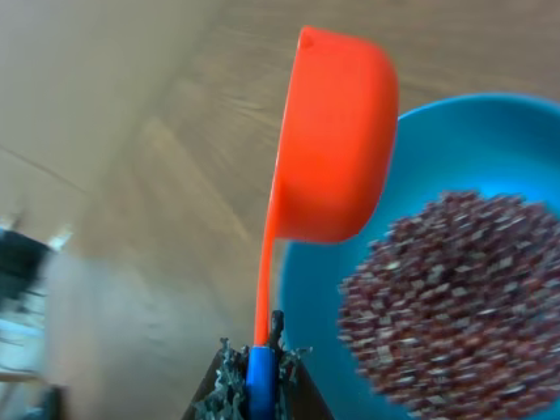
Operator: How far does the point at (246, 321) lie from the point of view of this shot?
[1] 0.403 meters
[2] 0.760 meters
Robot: 1
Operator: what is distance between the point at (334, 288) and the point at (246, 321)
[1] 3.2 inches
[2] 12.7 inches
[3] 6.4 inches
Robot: 3
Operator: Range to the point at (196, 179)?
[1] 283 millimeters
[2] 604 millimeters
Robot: 2
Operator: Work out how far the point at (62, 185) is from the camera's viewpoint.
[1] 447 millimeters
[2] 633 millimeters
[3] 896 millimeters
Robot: 3
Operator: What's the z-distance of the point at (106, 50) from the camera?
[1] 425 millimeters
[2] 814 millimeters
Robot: 2
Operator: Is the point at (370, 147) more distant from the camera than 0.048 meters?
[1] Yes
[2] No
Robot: 1
